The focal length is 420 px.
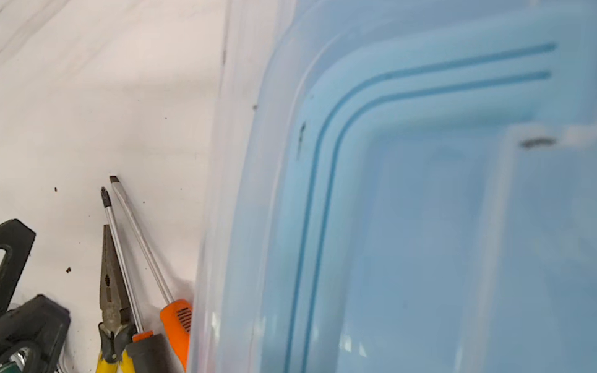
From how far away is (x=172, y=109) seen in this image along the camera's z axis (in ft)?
0.872

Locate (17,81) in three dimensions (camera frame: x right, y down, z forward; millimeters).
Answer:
(-248, -87, 334)

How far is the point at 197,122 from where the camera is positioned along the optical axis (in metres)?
0.258

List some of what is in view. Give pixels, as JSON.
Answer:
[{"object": "blue handle", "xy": [421, 73]}]

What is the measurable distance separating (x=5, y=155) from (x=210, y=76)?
8.95 inches

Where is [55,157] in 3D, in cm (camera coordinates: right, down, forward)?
(-19.8, -2.3, 31.1)

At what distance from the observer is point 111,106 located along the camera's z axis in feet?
0.943

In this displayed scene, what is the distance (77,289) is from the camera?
0.298m

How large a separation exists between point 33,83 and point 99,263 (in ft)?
0.522

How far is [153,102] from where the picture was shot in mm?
272

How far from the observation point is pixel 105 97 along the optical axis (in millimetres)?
291

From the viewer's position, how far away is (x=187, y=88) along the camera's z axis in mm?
262

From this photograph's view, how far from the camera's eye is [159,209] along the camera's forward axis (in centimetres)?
26.8
